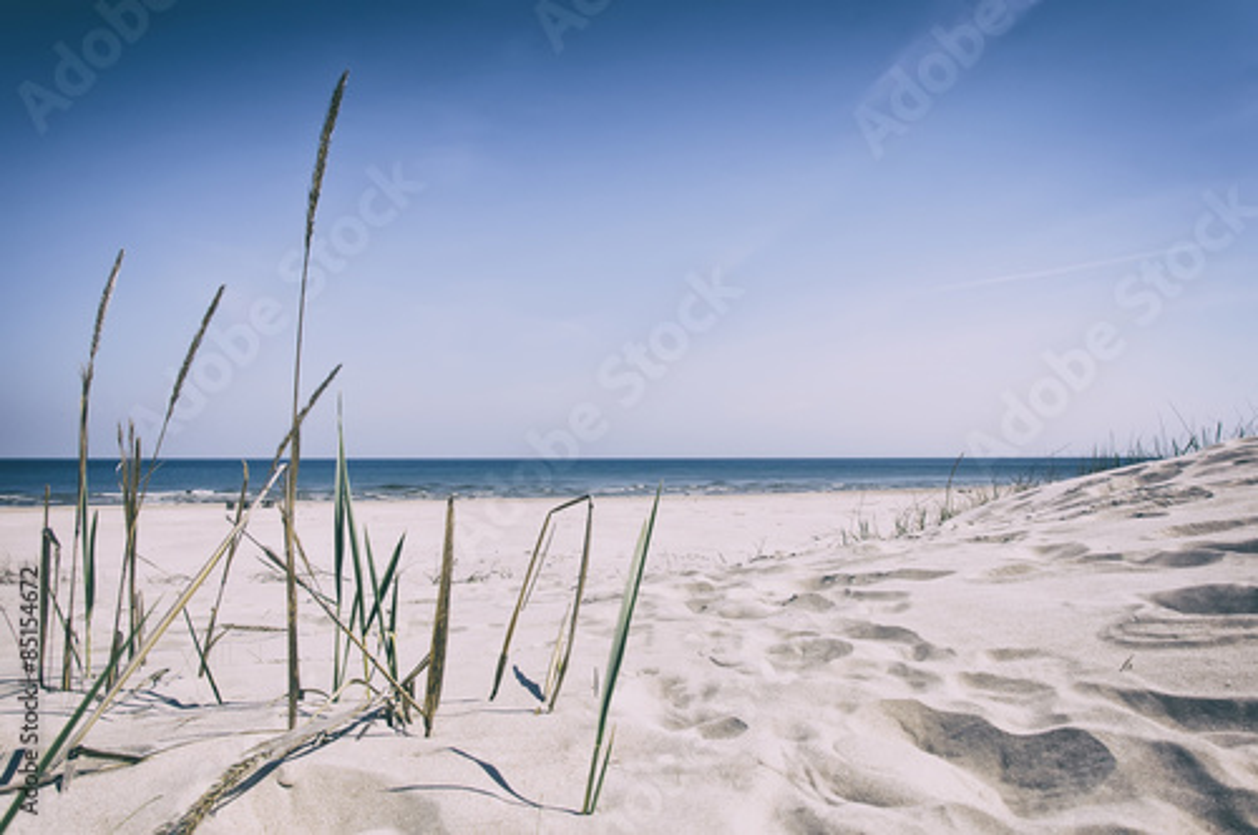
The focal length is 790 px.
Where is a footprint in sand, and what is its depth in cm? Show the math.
Pixel: (1010, 755)
Edges: (884, 713), (1100, 783)
Span in the image = sqrt((1100 - 884)^2 + (783 - 713)^2) = 227 px
Real span ≈ 31.4 cm
Distance from the camera = focal length * real span / span in the image = 790 * 31.4 / 227 = 109.3 cm
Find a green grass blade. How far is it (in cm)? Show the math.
Pixel: (620, 650)
Edges: (587, 813), (655, 491)
Span in the image = sqrt((655 - 587)^2 + (813 - 491)^2) = 329 px
Real span ≈ 36.9 cm
Distance from the camera = focal length * real span / span in the image = 790 * 36.9 / 329 = 88.6 cm
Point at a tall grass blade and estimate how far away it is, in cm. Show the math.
Pixel: (295, 421)
Edges: (290, 728), (345, 74)
Span in the image = sqrt((345 - 290)^2 + (728 - 74)^2) = 656 px
Real span ≈ 83.7 cm
Distance from the camera = focal length * real span / span in the image = 790 * 83.7 / 656 = 100.8 cm
